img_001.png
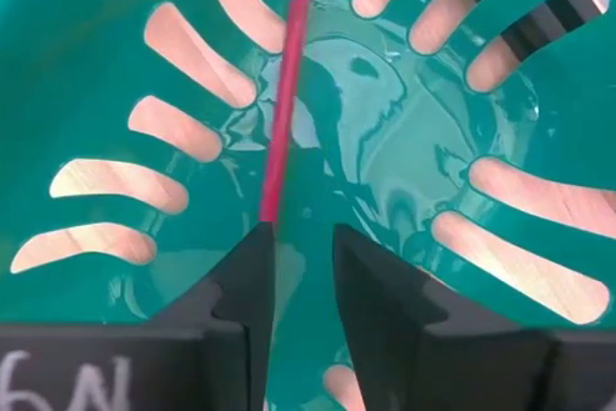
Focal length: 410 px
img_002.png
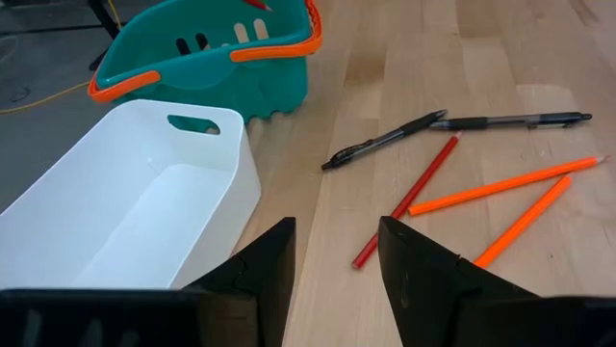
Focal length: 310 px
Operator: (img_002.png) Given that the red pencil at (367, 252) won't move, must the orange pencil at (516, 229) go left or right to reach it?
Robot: left
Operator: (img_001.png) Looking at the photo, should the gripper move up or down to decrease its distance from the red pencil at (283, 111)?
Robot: up
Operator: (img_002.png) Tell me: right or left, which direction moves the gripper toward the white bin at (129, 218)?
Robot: left
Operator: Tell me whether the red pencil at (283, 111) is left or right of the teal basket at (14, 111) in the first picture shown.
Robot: right
